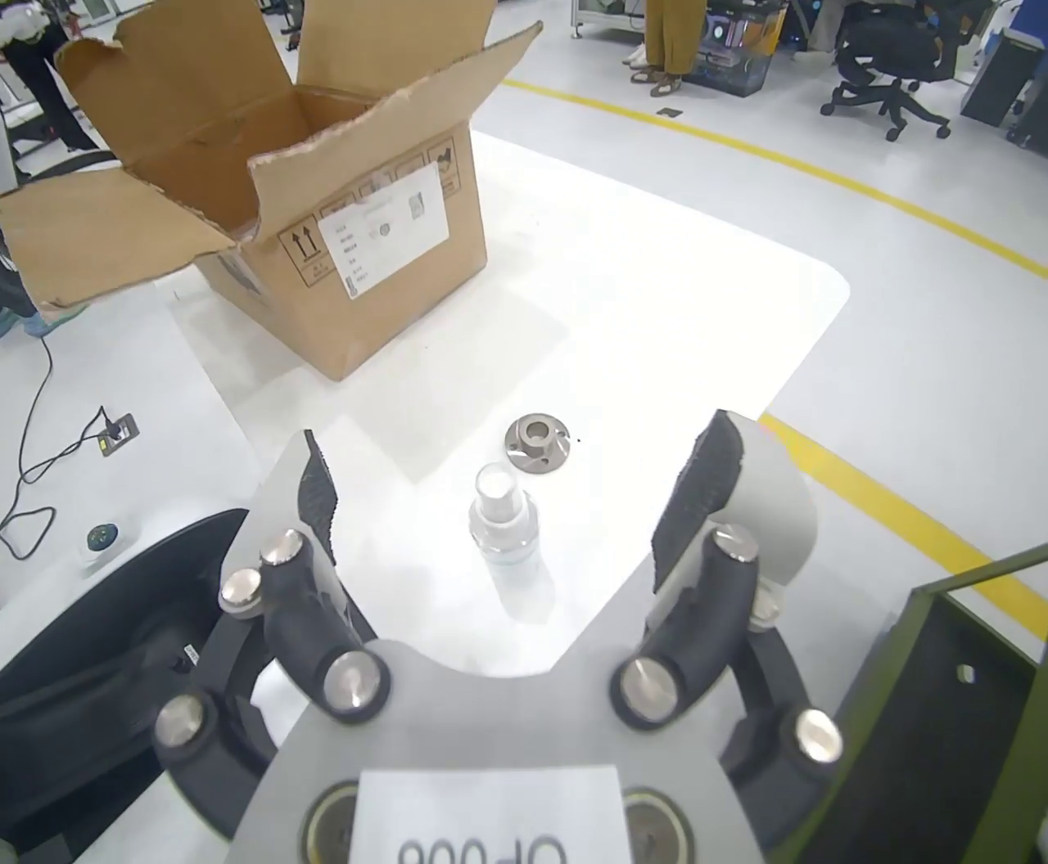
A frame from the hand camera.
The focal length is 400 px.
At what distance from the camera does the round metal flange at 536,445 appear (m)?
0.318 metres
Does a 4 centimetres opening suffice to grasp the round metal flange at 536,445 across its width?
nope
